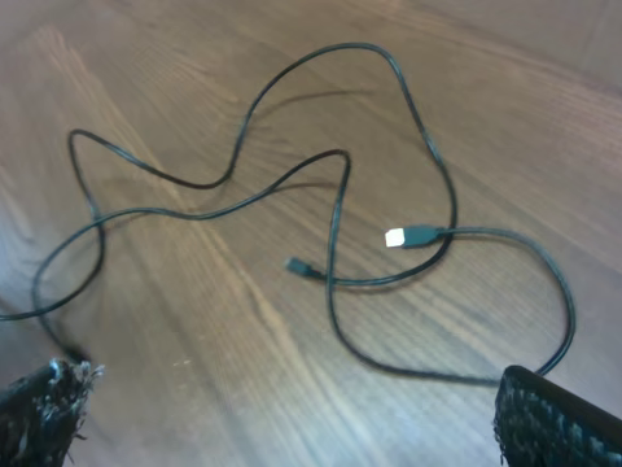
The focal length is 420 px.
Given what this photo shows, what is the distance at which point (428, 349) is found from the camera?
0.32 metres

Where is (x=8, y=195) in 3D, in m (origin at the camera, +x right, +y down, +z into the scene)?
(-0.381, -0.048, 0.510)

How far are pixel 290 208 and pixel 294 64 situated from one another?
21.5 centimetres

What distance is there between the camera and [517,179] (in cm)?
37.8

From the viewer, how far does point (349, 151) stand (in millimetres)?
433

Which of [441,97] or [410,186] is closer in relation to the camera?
[410,186]

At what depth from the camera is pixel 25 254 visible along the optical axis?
45.2 cm

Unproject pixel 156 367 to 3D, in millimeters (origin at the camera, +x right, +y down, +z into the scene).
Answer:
(-132, 115, 354)

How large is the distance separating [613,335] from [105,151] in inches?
21.35

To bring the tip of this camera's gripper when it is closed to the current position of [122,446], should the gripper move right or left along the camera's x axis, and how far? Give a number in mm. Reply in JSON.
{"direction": "left", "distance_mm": 145}

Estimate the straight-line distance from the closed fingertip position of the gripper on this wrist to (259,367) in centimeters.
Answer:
25.5

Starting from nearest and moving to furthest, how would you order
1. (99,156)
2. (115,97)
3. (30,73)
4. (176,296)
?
1. (176,296)
2. (99,156)
3. (115,97)
4. (30,73)

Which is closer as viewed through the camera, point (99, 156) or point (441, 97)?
point (441, 97)

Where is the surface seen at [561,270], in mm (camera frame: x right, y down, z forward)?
(193, 28, 329)

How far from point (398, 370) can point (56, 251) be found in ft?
1.23

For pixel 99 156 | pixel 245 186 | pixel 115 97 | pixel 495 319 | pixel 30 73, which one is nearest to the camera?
pixel 495 319

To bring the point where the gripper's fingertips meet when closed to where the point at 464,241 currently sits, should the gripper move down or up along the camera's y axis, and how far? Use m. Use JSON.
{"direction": "up", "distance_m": 0.027}

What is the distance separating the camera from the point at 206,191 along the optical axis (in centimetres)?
44.4

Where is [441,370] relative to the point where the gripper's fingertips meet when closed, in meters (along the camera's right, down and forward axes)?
(0.099, 0.065, 0.215)

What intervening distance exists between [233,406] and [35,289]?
0.26 m

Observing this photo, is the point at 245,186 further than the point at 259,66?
No

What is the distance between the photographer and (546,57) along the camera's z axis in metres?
0.44

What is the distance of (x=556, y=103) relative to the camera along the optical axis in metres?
0.41

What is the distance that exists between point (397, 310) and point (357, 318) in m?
0.03

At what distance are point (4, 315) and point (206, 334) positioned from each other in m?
0.23

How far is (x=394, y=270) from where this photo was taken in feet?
1.17

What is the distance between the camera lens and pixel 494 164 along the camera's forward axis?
39.0 centimetres
